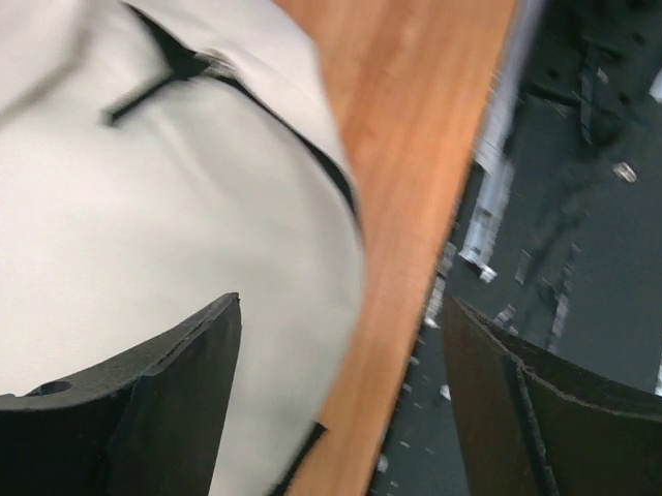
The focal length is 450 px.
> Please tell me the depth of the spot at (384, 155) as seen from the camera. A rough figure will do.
24 centimetres
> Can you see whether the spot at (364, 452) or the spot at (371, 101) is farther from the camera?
the spot at (371, 101)
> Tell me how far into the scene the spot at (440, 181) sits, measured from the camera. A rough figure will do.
23 centimetres
